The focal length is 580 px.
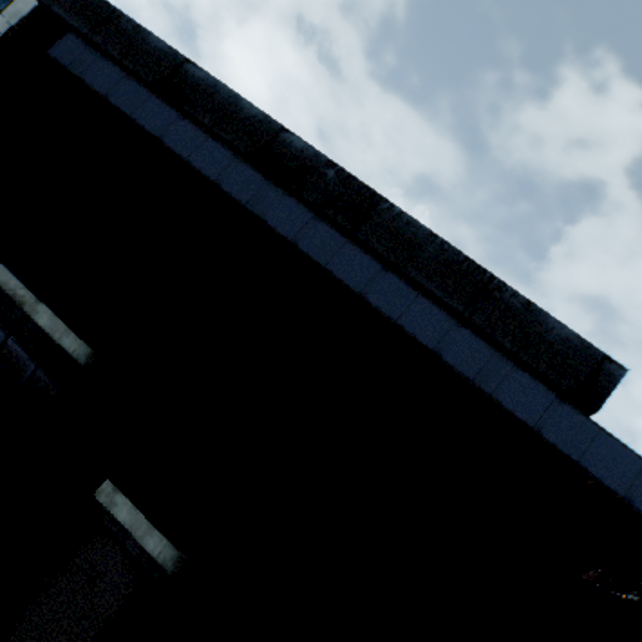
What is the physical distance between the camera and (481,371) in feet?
17.9

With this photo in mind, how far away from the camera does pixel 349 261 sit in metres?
5.81

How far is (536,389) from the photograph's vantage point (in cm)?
538

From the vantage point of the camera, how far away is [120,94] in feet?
21.3

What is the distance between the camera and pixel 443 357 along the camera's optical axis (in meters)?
5.50

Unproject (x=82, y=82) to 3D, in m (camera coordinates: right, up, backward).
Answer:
(-2.80, 2.83, -6.60)

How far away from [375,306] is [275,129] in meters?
3.50

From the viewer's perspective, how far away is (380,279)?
574cm

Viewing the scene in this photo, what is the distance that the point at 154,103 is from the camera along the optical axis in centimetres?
644

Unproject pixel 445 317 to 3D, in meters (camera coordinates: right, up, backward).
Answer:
(1.20, 0.06, -5.61)

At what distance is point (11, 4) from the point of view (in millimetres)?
18138

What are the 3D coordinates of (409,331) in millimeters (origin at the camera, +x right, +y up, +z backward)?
(846, -80, -5578)

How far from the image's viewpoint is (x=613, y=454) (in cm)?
520
